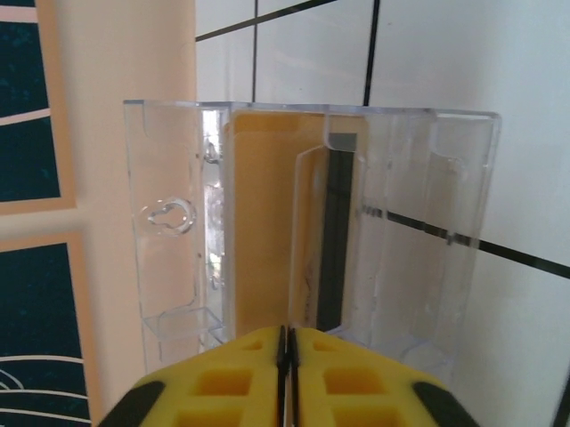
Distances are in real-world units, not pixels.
Q1. How far from pixel (x=72, y=214) is pixel (x=518, y=222)?
A1. approx. 335 mm

Q2. What is the depth value of pixel (x=518, y=222)?
A2. approx. 119 mm

Q3. Depth ordering question: pixel (x=468, y=333) in front of pixel (x=146, y=164) relative to the camera?
A3. yes

Q4. Can you measure pixel (x=468, y=333) to pixel (x=146, y=164)?
A4. approx. 295 mm

